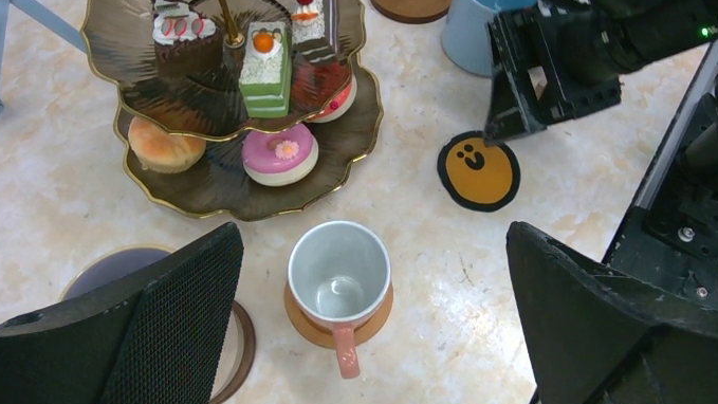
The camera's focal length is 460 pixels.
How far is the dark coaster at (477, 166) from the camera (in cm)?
46.0
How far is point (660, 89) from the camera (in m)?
0.519
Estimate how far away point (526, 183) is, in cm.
44.9
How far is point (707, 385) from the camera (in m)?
0.061
